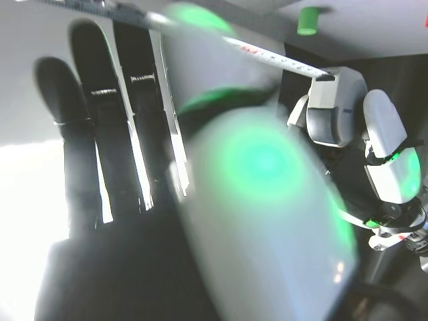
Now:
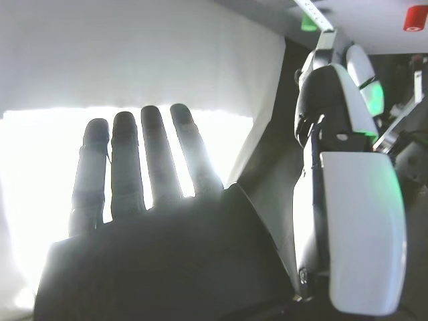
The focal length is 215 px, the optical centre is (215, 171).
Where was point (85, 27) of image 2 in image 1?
[51, 50]
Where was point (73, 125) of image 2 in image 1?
[45, 157]
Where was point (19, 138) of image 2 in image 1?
out of view
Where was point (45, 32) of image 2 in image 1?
[5, 59]
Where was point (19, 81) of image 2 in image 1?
out of view
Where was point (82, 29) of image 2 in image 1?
[48, 53]
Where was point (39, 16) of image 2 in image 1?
out of view
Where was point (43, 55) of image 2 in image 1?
[6, 85]
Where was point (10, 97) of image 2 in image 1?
out of view
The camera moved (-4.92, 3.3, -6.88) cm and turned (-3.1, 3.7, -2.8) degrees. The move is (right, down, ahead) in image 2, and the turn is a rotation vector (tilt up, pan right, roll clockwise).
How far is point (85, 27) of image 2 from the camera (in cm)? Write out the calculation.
Match in image 1: (51, 50)
Lens distortion: too large to triangulate
Depth ~ 39.7 cm
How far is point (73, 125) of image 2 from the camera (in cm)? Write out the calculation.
Match in image 1: (45, 157)
Lens distortion: too large to triangulate
Depth ~ 44.2 cm
